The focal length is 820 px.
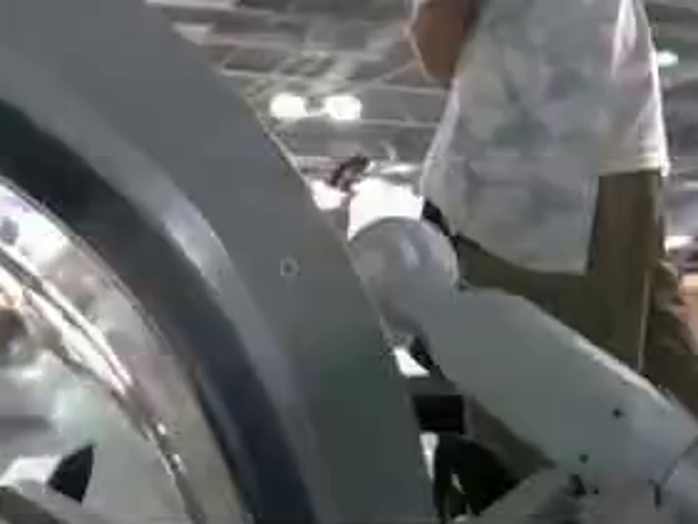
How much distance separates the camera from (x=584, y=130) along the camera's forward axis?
3.876 feet

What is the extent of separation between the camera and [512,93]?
3.850 feet

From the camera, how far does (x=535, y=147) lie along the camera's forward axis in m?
1.180

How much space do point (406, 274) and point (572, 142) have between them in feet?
1.831

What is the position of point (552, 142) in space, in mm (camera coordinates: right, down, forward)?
(275, -165, 1179)

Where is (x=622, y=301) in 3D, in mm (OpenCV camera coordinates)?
(380, 56, 1218)

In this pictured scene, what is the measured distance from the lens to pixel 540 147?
1180 millimetres

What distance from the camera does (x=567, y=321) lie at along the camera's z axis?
1213 millimetres

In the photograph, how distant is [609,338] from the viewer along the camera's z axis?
1218mm

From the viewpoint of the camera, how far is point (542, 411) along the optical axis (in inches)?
28.01

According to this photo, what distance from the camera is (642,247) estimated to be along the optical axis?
123.1 centimetres

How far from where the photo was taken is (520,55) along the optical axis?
3.827 feet

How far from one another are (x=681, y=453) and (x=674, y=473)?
0.68 inches

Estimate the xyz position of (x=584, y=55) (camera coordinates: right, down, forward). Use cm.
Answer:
(31.8, -28.3, 117.6)
